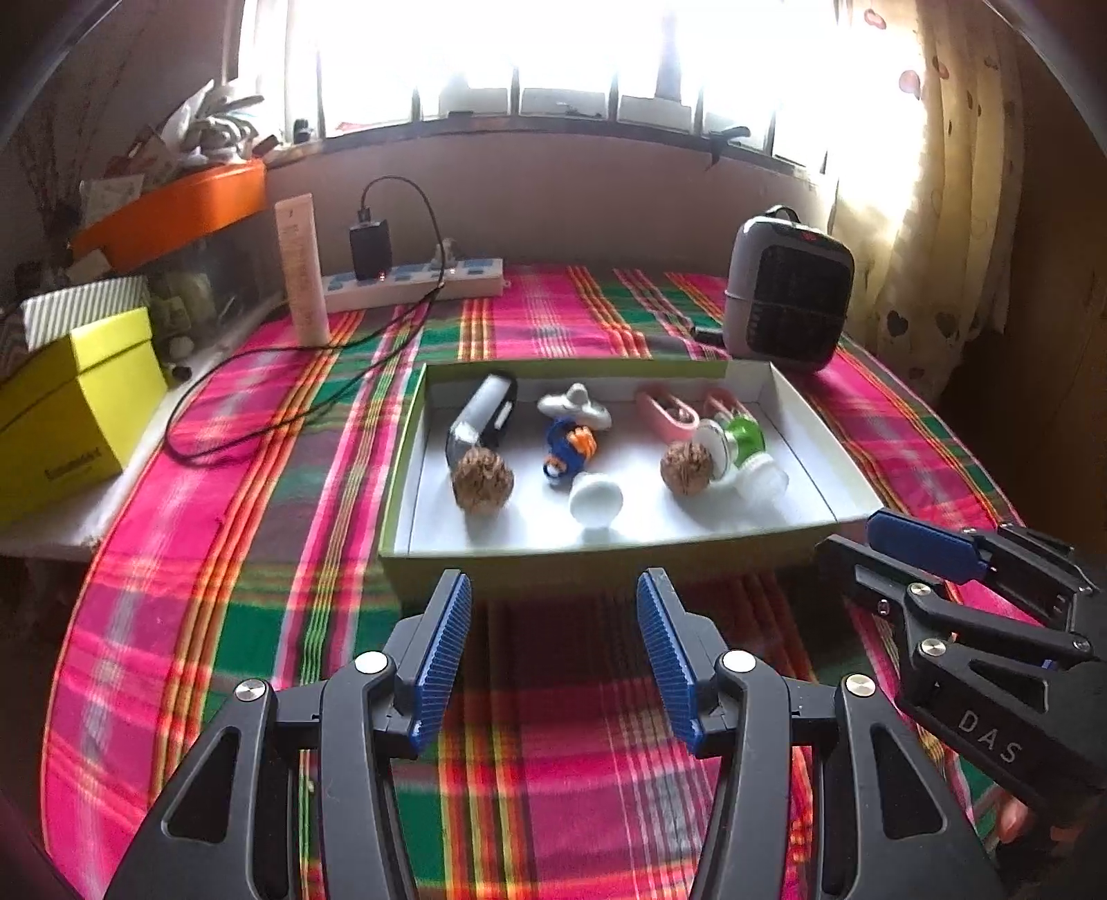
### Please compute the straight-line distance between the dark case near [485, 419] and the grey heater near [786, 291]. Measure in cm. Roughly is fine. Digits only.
26

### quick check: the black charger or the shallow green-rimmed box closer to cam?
shallow green-rimmed box

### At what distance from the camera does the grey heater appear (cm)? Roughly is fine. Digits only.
29

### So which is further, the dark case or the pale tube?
pale tube

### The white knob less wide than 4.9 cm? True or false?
True.

